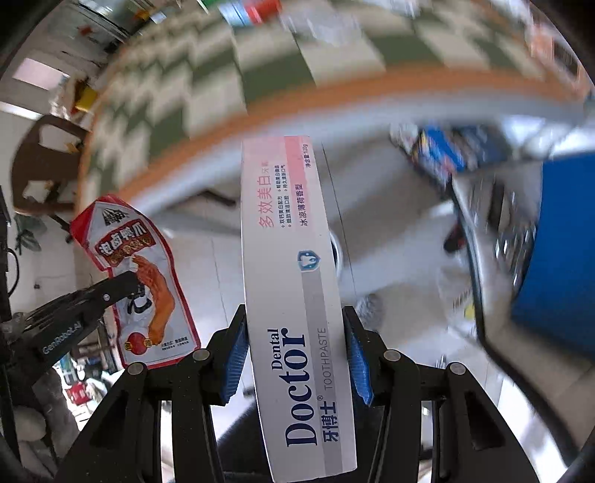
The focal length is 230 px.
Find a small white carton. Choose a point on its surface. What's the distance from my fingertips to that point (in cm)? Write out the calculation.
Where the fingertips would meet: at (297, 316), depth ≈ 12.9 cm
Small white carton: at (296, 334), depth ≈ 10.2 cm
Forward = object depth − fingertip depth = 10.2 − 12.9 = -2.7 cm
Right of the fingertips ≈ -0.1 cm
Down from the fingertips ≈ 0.2 cm
Total distance = √(forward² + right² + down²) = √((-2.7)² + (-0.1)² + 0.2²) = 2.7 cm
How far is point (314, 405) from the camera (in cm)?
9.2
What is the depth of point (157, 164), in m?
0.22
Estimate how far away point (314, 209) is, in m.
0.12
